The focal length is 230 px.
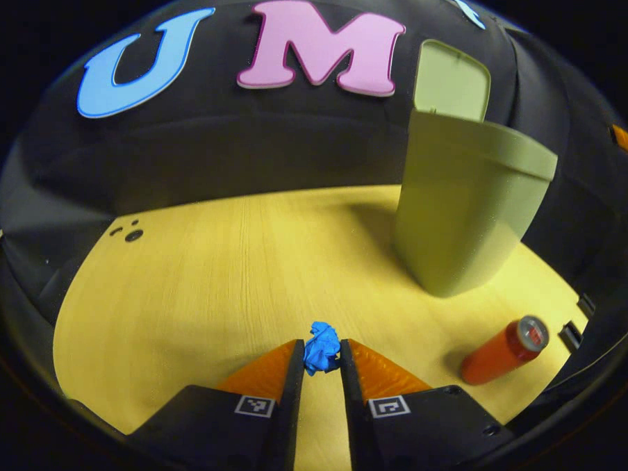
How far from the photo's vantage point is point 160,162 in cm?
39.0

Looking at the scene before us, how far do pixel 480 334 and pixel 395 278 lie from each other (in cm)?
17.9

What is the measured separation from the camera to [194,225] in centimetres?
44.5

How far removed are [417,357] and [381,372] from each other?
0.587ft

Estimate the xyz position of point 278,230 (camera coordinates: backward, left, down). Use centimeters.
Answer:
(-43.8, 7.0, -1.2)

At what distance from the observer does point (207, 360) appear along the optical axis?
201 mm

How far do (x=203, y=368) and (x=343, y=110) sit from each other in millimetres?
573

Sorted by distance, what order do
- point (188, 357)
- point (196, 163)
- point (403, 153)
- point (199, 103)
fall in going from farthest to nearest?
1. point (403, 153)
2. point (196, 163)
3. point (199, 103)
4. point (188, 357)

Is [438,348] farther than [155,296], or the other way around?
[155,296]

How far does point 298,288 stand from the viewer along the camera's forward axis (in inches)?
12.28

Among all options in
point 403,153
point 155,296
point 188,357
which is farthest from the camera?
point 403,153

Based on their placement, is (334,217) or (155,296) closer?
(155,296)

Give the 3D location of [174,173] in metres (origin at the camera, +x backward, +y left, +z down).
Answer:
(-0.426, 0.324, -0.168)

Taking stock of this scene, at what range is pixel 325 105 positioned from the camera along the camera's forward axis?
0.403 m

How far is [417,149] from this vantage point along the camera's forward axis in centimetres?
29.2

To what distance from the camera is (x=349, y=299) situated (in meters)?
0.297

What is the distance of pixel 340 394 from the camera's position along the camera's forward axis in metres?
0.177

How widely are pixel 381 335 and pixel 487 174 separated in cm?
25.1

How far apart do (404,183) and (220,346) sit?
1.309 feet

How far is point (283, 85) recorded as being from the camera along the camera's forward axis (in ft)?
1.126

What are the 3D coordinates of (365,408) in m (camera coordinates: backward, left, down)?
(-0.058, -0.019, 0.074)

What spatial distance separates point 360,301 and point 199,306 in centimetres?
23.0

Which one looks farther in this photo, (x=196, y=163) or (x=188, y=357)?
(x=196, y=163)
